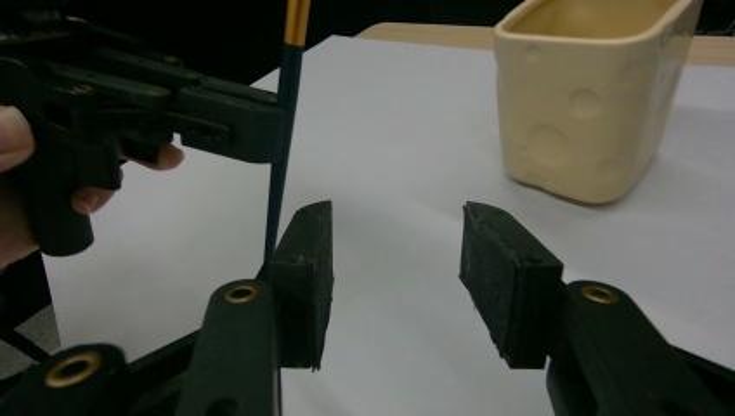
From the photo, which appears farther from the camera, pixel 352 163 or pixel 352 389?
pixel 352 163

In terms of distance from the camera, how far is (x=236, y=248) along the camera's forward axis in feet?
1.025

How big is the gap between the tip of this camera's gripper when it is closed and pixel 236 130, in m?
0.077

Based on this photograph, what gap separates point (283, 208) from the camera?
0.333 meters

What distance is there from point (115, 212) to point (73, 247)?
25.8 cm

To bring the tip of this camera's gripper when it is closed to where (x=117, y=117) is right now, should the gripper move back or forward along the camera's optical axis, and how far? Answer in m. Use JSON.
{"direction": "forward", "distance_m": 0.021}

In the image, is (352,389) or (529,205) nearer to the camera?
(352,389)

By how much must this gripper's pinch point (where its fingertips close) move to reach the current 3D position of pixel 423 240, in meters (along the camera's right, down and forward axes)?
(0.030, 0.016, 0.148)

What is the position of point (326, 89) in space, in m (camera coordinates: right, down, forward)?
(-0.052, -0.154, 0.490)

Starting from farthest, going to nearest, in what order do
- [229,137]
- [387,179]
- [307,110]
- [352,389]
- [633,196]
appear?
[307,110] → [387,179] → [633,196] → [352,389] → [229,137]

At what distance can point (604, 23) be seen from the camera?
232 mm

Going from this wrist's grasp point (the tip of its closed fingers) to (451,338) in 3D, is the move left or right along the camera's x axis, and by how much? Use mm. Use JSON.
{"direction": "right", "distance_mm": 37}

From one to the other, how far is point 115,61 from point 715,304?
0.966ft

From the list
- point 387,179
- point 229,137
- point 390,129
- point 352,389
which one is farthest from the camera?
point 390,129

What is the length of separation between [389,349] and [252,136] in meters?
0.138

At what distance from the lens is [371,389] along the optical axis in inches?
7.76

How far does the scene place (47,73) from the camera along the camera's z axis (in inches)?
5.12

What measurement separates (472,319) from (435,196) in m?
0.107

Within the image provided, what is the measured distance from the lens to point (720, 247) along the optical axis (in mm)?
197

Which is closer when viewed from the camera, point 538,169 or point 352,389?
point 352,389

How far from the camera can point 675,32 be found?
0.579 feet

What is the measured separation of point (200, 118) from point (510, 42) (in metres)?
0.160

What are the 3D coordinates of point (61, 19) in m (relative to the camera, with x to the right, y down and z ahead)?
(-0.134, -0.083, 0.165)

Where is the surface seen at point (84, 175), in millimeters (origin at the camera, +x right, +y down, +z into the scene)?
(-122, -14, 162)

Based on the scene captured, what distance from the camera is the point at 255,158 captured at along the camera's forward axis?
0.150 m

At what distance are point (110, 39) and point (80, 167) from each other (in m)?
0.061

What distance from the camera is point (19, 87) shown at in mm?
125
